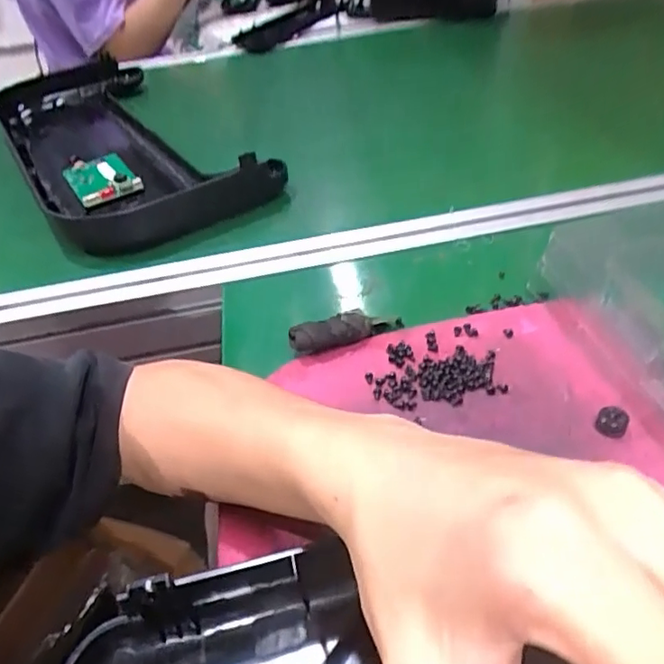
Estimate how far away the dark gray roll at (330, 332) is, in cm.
36.0
